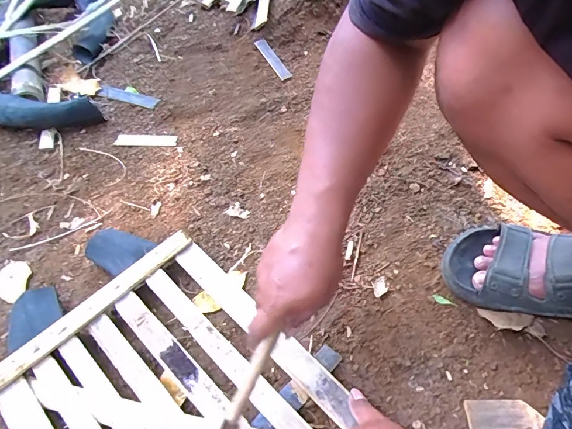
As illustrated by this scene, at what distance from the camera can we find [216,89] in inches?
30.54

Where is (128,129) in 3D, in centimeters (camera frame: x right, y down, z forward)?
(-31.4, -17.0, 75.7)

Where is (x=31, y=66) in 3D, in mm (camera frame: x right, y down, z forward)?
(-563, -327, 839)

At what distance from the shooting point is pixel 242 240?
0.59 metres

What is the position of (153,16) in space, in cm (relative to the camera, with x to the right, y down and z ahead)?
(-33.1, -49.4, 94.5)

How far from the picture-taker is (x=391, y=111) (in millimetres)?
361

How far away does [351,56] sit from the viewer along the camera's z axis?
13.61 inches

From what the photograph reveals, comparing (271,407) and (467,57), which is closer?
(467,57)

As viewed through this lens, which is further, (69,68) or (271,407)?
(69,68)

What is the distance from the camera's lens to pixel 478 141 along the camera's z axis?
305 mm

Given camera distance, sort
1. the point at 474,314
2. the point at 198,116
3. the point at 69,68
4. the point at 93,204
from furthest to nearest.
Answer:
the point at 69,68
the point at 198,116
the point at 93,204
the point at 474,314

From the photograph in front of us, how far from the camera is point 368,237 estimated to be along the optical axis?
1.866 ft

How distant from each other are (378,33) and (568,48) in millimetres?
157

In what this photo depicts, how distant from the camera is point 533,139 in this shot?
0.863ft

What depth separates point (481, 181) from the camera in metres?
0.60

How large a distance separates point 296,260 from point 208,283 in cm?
20.2

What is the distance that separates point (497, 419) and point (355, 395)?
158 millimetres

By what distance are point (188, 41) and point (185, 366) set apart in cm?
70.0

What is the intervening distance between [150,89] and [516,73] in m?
0.73

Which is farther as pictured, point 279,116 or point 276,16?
point 276,16

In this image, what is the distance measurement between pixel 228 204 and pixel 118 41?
594mm

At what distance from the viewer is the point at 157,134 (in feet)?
2.42

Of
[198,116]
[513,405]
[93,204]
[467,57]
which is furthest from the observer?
[198,116]
